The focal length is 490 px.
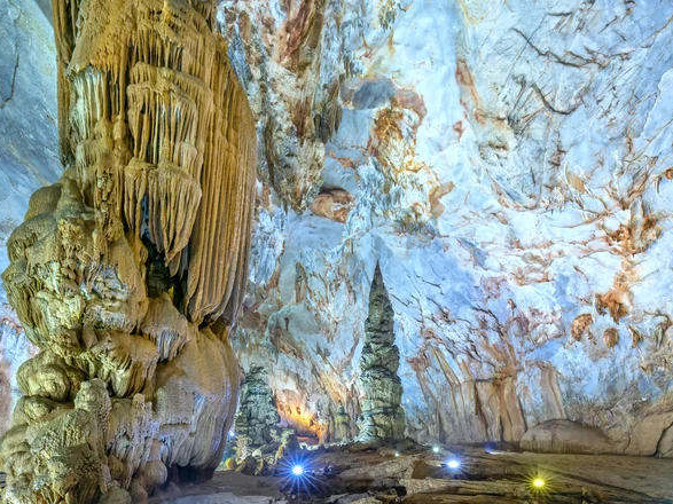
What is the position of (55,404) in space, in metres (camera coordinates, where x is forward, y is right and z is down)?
(4.10, -2.36, 1.28)

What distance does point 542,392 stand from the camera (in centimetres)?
1012

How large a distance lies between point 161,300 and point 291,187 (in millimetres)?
6026

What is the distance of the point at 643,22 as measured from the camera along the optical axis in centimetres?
605

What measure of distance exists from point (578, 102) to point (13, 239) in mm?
7277

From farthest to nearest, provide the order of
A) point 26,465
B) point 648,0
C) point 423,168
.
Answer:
1. point 423,168
2. point 648,0
3. point 26,465

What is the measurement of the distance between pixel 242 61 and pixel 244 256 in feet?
13.0

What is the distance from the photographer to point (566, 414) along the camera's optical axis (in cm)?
970

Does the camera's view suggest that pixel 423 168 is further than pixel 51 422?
Yes

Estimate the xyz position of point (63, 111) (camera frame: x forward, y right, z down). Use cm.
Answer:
(561, -313, -161)

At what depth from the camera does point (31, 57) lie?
273 inches

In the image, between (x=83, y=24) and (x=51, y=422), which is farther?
(x=83, y=24)

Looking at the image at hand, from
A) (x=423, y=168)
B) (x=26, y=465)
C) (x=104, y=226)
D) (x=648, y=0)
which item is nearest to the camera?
(x=26, y=465)

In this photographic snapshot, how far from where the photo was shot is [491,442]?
10.9 metres

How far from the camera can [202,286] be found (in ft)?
18.4

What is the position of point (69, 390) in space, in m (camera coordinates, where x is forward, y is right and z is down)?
(4.25, -2.32, 1.20)

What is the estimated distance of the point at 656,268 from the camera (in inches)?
301

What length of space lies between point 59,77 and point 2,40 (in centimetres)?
190

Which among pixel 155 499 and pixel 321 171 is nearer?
pixel 155 499

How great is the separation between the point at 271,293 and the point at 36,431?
36.2ft

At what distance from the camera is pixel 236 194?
621 cm

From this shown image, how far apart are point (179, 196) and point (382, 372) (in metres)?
7.04

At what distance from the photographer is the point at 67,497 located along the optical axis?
3555mm
